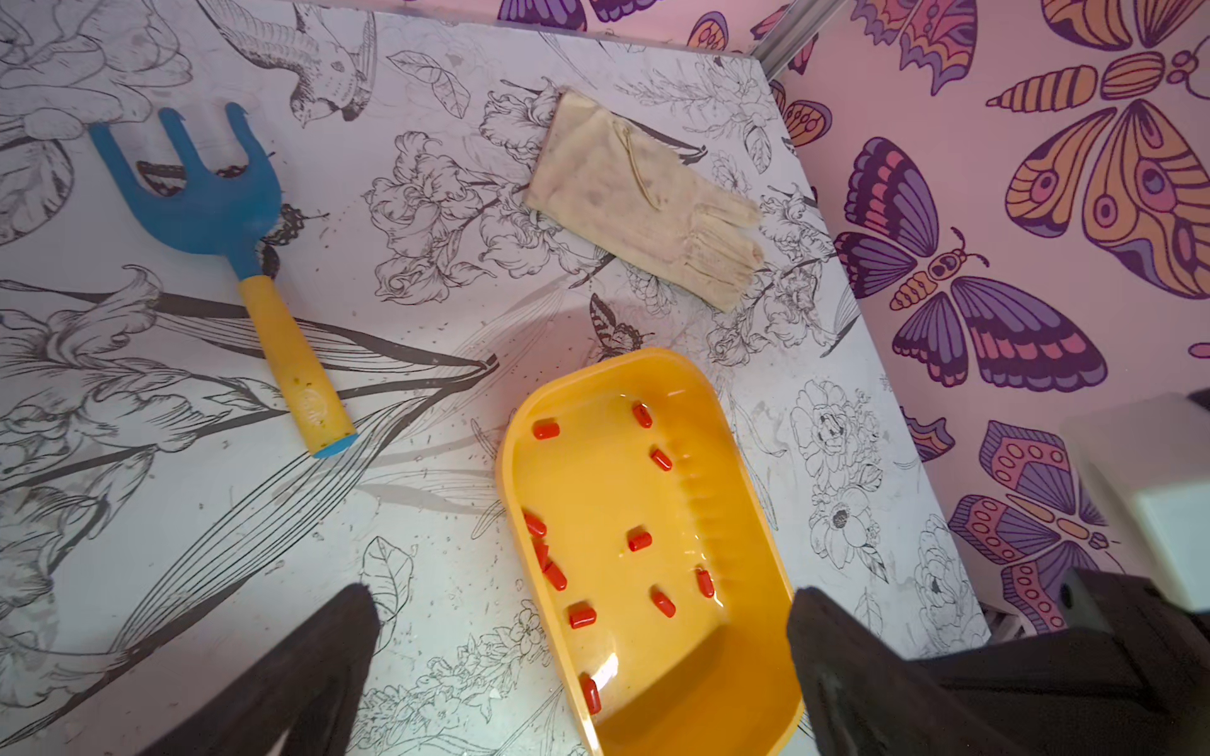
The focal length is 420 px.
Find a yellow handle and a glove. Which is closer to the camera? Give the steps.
Yellow handle: at (304, 384), depth ~ 23.3 cm
Glove: at (615, 187), depth ~ 39.4 cm
Compare the depths: 23.3 < 39.4
Closer to the camera: yellow handle
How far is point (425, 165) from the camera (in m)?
0.322
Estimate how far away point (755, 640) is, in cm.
31.3
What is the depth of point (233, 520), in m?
0.226
